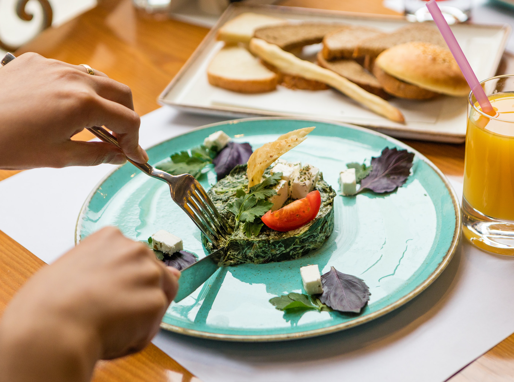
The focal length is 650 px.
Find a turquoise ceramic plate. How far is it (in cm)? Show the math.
Location: (353, 246)
Edges: (76, 233), (459, 233)
Span in the image = 459 - 76 = 383 px
Actual span ≈ 27.8 cm
Distance = focal length * actual span / span in the image = 650 * 27.8 / 383 = 47.2 cm
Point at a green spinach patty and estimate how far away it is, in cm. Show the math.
Location: (267, 235)
Edges: (202, 235), (330, 233)
Span in the image = sqrt((330 - 202)^2 + (235 - 233)^2) = 128 px
Actual span ≈ 9.0 cm
Distance = focal length * actual span / span in the image = 650 * 9.0 / 128 = 45.7 cm
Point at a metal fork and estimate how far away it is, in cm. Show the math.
Location: (181, 194)
Edges: (93, 126), (227, 234)
Span in the image = sqrt((227 - 93)^2 + (234 - 126)^2) = 172 px
Actual span ≈ 12.2 cm
Distance = focal length * actual span / span in the image = 650 * 12.2 / 172 = 46.1 cm
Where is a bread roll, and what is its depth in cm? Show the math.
Location: (424, 67)
Edges: (380, 54), (466, 82)
Span in the image = sqrt((466 - 380)^2 + (82 - 54)^2) = 90 px
Actual span ≈ 8.5 cm
Distance = focal length * actual span / span in the image = 650 * 8.5 / 90 = 61.4 cm
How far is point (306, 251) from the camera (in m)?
0.466
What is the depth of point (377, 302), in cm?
42.1
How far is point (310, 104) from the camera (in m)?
0.650
